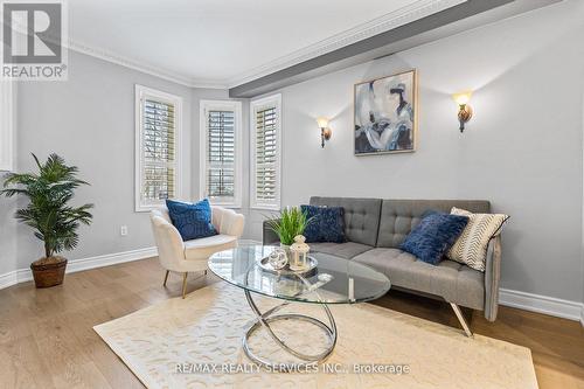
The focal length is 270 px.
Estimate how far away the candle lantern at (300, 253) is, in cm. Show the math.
Opposite edges: (301, 234), (297, 271)
Actual size ≈ 25.3 cm
Size in the image = √((301 - 297)² + (271 - 234)²) = 37 px
Distance = focal length · actual size / size in the image = 270 · 25.3 / 37 = 184.6 cm
